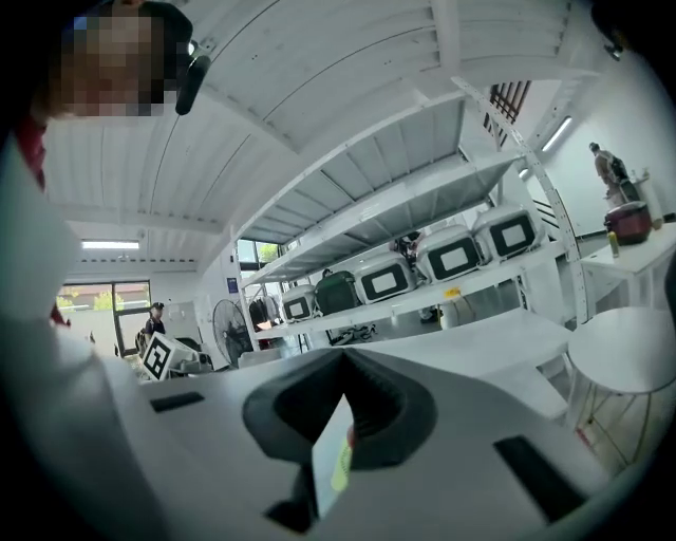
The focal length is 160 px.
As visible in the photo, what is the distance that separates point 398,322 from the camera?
273.9 cm

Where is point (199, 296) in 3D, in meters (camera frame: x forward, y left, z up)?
(3.045, 3.511, -0.703)

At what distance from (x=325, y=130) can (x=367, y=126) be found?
47.5 cm

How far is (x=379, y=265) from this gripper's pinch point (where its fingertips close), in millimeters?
787

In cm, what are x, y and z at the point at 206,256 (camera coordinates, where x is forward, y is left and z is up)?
(288.1, 304.3, 25.1)

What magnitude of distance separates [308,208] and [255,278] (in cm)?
70.3

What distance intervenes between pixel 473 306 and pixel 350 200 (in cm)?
251.9

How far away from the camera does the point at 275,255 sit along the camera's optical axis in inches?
227.90

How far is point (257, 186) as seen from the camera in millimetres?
1992

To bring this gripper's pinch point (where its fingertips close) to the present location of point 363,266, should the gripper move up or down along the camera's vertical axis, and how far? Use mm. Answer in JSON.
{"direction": "up", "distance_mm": 57}

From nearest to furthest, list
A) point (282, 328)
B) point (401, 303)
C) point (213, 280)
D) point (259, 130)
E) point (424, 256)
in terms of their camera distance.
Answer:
point (401, 303)
point (424, 256)
point (282, 328)
point (259, 130)
point (213, 280)

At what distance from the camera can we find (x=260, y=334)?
1.063 meters

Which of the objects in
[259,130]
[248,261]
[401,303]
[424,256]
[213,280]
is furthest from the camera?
[248,261]

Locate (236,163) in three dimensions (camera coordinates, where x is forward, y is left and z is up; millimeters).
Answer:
(1520, 1317, 1280)

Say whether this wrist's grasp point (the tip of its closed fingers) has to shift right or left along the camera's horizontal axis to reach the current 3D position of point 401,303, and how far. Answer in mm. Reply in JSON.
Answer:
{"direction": "right", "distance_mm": 244}

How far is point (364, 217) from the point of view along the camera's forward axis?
68.6cm

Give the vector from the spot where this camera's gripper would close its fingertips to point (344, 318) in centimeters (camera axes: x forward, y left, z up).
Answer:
(62.7, -1.4, -19.0)

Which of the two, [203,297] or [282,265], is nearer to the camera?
[282,265]

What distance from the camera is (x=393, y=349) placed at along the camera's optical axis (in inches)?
41.17

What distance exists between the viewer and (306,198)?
110.8 centimetres

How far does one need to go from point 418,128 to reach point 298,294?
1311 mm

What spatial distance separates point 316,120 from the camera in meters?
1.377

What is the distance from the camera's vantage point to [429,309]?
233.4 centimetres

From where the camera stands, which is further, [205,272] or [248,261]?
[248,261]

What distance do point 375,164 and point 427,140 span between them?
381mm

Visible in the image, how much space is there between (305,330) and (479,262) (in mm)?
956

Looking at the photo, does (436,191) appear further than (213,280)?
No
